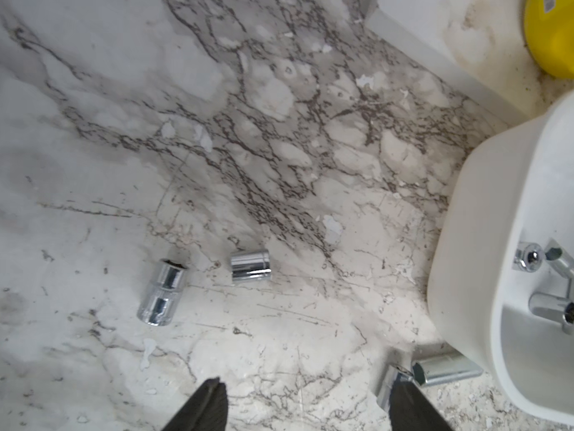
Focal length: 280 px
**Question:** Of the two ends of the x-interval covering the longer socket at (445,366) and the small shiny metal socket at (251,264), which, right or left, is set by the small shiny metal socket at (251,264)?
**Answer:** Left.

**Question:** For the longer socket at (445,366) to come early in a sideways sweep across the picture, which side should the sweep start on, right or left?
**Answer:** Right.

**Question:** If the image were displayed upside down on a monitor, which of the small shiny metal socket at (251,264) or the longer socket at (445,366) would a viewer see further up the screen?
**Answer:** The longer socket.

